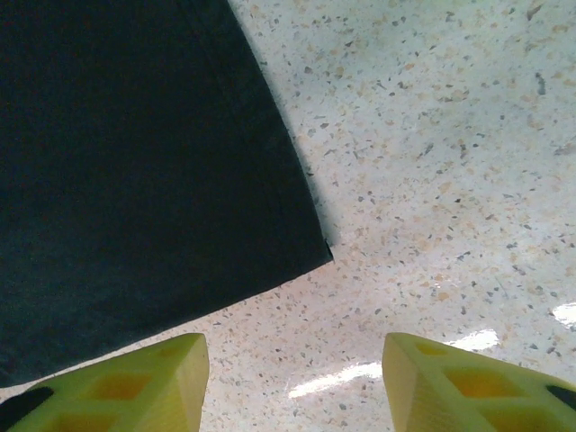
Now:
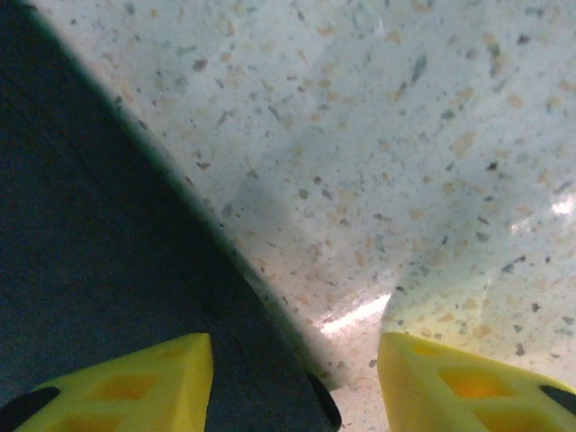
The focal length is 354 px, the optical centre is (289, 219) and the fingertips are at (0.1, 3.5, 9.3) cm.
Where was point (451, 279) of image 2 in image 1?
[430, 259]
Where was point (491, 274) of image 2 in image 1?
[452, 260]
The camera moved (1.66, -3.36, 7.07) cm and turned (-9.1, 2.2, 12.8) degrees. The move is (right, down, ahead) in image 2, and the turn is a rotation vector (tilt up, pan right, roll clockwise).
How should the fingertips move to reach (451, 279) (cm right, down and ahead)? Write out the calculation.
In image 1: (430, 259)
Lens distortion: small
With the camera's turn undone = (430, 259) rotated by (9.1, -2.2, -12.8) degrees = (414, 173)
Shift in y = 173 − 279 = -106 px
Pixels from centre = 173 − 219 = -46 px
Depth = (focal length × move down − pixels from centre × move ahead) ÷ shift = (354 × (-3.36) − (-46) × 7.07) ÷ (-106) = (-1189.44 − (-325.22)) ÷ (-106) = -864.22 ÷ (-106) = 8.2 cm
Right of the camera = (x − centre x) × depth ÷ focal length = (451 − 289) × 8.2 ÷ 354 = 3.8 cm
Down from the camera = (y − centre y) × depth ÷ focal length = (279 − 219) × 8.2 ÷ 354 = 1.4 cm
From the fingertips = (right, down, depth) − fingertips = (3.8, 1.4, 8.2) − (0.1, 3.5, 9.3) = (3.7, -2.1, -1.1) cm
Would the fingertips close on that exact spot? no
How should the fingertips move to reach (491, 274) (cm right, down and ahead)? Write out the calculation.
In image 1: (452, 260)
Lens distortion: small
With the camera's turn undone = (452, 260) rotated by (9.1, -2.2, -12.8) degrees = (435, 169)
Shift in y = 169 − 274 = -105 px
Pixels from centre = 169 − 219 = -50 px
Depth = (focal length × move down − pixels from centre × move ahead) ÷ shift = (354 × (-3.36) − (-50) × 7.07) ÷ (-105) = (-1189.44 − (-353.5)) ÷ (-105) = -835.94 ÷ (-105) = 8.0 cm
Right of the camera = (x − centre x) × depth ÷ focal length = (491 − 289) × 8.0 ÷ 354 = 4.6 cm
Down from the camera = (y − centre y) × depth ÷ focal length = (274 − 219) × 8.0 ÷ 354 = 1.2 cm
From the fingertips = (right, down, depth) − fingertips = (4.6, 1.2, 8.0) − (0.1, 3.5, 9.3) = (4.5, -2.3, -1.3) cm
Would the fingertips close on that exact spot? no
